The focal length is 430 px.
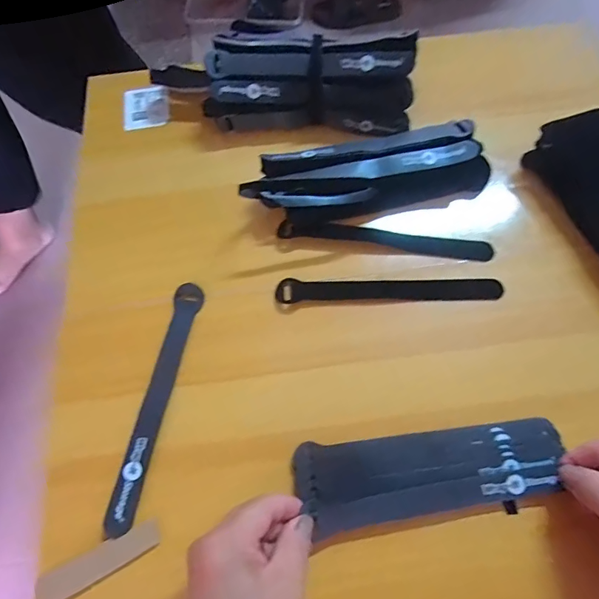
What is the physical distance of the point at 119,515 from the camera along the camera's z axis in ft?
1.01

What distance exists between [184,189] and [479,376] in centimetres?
33.8

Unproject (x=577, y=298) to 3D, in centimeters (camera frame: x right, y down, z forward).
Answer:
(24.1, -0.1, 37.1)

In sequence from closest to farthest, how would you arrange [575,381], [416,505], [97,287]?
1. [416,505]
2. [575,381]
3. [97,287]

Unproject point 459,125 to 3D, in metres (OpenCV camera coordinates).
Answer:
(0.150, -0.163, 0.402)

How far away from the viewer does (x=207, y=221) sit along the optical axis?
0.46m

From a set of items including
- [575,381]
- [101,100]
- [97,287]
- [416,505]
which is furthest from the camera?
[101,100]

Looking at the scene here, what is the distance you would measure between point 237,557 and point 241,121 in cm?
38.8

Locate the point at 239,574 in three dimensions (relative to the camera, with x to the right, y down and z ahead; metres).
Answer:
(-0.033, 0.152, 0.236)

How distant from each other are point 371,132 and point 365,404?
273 millimetres

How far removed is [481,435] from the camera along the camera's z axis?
329 mm

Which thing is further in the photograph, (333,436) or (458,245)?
(458,245)

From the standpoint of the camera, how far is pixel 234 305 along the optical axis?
0.38 metres

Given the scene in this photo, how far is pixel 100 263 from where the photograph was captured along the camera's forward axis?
15.77 inches

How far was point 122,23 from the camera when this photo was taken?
4.479 ft

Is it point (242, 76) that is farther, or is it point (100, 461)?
point (242, 76)

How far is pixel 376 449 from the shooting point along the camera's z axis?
0.33 meters

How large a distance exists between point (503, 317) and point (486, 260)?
0.05 metres

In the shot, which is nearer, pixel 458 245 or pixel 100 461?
pixel 100 461

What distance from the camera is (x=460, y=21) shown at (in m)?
1.38

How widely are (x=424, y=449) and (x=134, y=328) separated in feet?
0.90

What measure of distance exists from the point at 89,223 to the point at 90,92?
0.610 ft

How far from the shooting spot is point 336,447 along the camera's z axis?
13.13 inches
